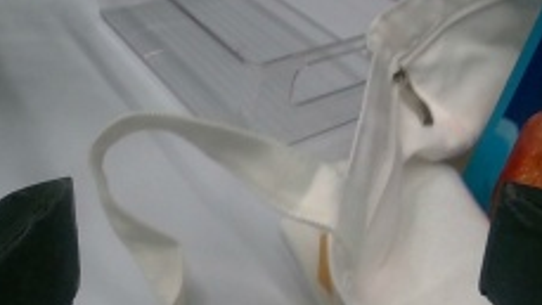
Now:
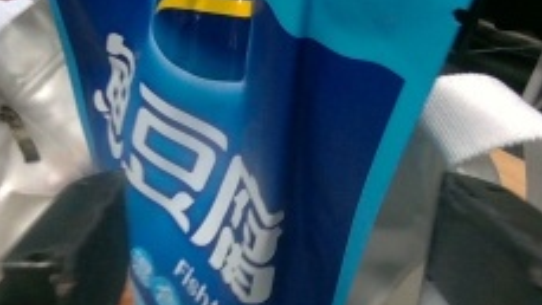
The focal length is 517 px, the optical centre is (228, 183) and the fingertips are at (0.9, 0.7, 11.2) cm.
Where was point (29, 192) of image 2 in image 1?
[427, 156]
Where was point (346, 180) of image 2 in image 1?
out of view
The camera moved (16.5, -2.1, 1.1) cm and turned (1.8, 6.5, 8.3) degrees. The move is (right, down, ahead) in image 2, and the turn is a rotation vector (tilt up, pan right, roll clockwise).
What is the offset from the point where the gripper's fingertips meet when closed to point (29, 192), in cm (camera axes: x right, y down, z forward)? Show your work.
Match in image 1: (427, 156)
Lens distortion: small
With the camera's turn undone = (427, 156) rotated by (-1.8, -6.5, -8.3) degrees = (358, 150)
Disparity in x = 358 - 29 = 329 px
Pixels from centre = 358 - 228 = 130 px
Depth = (focal length · move right - pixels from centre · move ahead) / disparity = (517 · 16.5 - 130 · 1.1) / 329 = (8530.5 - 143) / 329 = 8387.5 / 329 = 25.5 cm
Right of the camera = (x - centre x) · depth / focal length = (29 - 228) · 25.5 / 517 = -9.8 cm
Down from the camera = (y - centre y) · depth / focal length = (192 - 183) · 25.5 / 517 = 0.4 cm
Offset = (right, down, depth) - fingertips = (-9.8, 0.4, 25.5) - (0.9, 0.7, 11.2) = (-10.7, -0.3, 14.3) cm
Between the fingers? no
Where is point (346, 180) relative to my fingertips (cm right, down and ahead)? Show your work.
Match in image 1: out of view, so can't triangulate
Depth by eye ≈ 8.6 cm
Right of the camera = (x - centre x) · depth / focal length = (346 - 228) · 8.6 / 517 = 2.0 cm
Down from the camera = (y - centre y) · depth / focal length = (180 - 183) · 8.6 / 517 = 0.0 cm
Offset = (right, down, depth) - fingertips = (2.0, 0.0, 8.6) - (0.9, 0.7, 11.2) = (1.1, -0.7, -2.6) cm
Between the fingers? maybe
